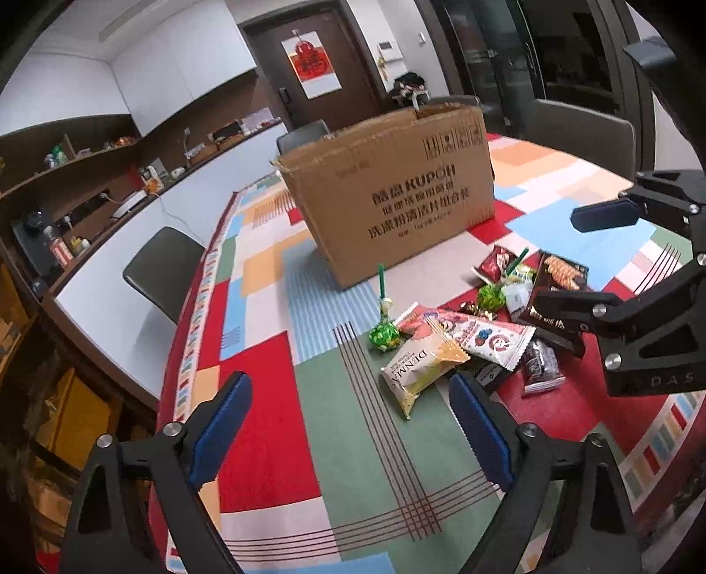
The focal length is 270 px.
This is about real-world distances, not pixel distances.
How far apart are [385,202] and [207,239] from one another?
189.2 centimetres

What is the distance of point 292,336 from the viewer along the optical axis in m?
0.29

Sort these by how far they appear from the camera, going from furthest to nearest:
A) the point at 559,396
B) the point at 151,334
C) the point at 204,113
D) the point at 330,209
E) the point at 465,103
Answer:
1. the point at 204,113
2. the point at 151,334
3. the point at 465,103
4. the point at 330,209
5. the point at 559,396

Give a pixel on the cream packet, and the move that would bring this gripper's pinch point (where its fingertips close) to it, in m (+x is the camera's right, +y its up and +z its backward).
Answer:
(422,369), offset (0.049, -0.012, -0.046)

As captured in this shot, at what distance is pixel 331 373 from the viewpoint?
0.788 feet

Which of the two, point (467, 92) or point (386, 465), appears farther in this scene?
point (467, 92)

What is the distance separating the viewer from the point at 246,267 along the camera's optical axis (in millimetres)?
465

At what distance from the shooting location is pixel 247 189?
3.593ft

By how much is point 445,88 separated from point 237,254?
208.9cm

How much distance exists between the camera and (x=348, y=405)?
8.32 inches

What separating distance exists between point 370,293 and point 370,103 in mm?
2617

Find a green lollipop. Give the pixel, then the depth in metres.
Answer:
(384, 334), 0.226 metres

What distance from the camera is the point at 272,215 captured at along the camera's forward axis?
0.63 m

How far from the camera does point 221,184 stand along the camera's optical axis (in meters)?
1.78

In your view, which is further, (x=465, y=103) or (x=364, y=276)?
(x=465, y=103)

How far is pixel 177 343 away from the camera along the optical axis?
37.2cm

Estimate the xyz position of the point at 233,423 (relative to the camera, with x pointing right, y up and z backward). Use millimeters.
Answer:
(-44, -47, -89)

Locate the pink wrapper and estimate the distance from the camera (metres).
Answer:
(477,338), 0.177 metres

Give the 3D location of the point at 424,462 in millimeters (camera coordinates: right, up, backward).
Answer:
(51, -111, -156)

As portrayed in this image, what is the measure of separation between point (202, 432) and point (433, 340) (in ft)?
0.53
